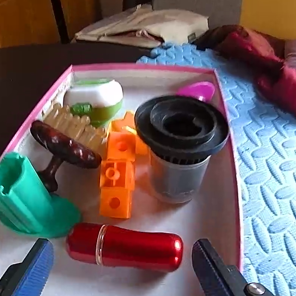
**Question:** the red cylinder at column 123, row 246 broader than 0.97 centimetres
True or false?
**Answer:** True.

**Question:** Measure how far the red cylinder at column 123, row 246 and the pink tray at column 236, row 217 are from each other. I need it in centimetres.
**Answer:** Approximately 7.2 centimetres.

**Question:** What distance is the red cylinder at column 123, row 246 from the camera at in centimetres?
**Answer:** Approximately 12.9 centimetres.

